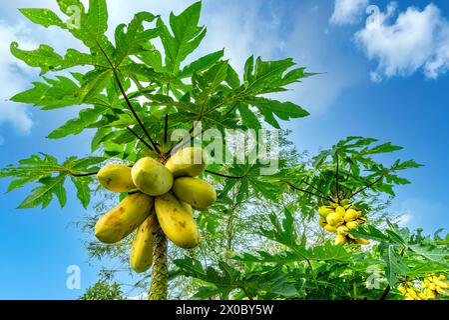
(1) Can you tell whether the cluster of papaya fruit @ (156, 202) is broader than 2.8ft? Reply YES or NO.
Solution: NO
(2) Does the ripe golden papaya @ (124, 218) measure less than 0.6ft from side to side? Reply YES or NO.
Solution: YES
(3) What distance is the cluster of papaya fruit @ (156, 202) from the camera at? Give it in feet.
Solution: 6
